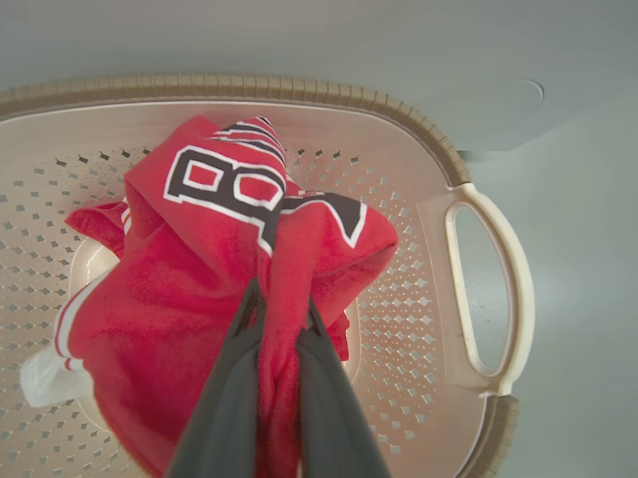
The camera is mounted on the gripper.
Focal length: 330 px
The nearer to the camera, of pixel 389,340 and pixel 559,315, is pixel 389,340.
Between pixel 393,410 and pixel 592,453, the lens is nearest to pixel 393,410.
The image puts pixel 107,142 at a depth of 18.1 cm.
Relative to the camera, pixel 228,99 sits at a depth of 17.5 cm.
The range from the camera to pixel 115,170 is 19.7 cm.
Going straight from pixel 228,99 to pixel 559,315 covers 40.8 cm.
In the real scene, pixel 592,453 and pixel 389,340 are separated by 34.1 cm, point to point.
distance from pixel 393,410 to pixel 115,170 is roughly 22.6 cm
